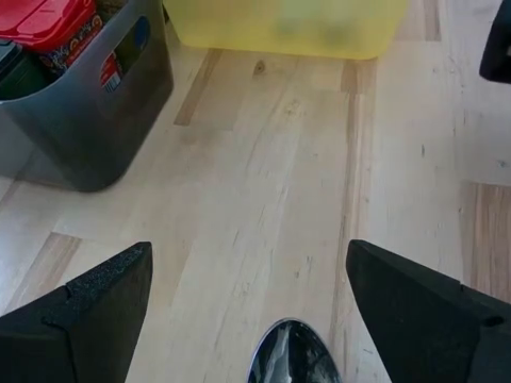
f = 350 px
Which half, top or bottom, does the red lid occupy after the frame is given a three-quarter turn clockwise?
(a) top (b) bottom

b

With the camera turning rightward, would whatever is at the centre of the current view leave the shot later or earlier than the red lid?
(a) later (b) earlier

a

